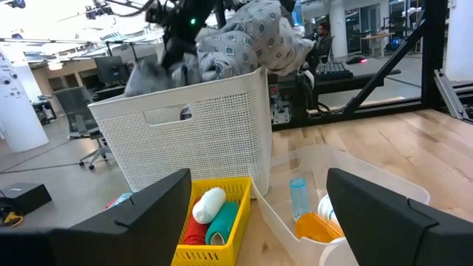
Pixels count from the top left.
Right now, the yellow tray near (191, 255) is 21.9cm from the gripper tips.
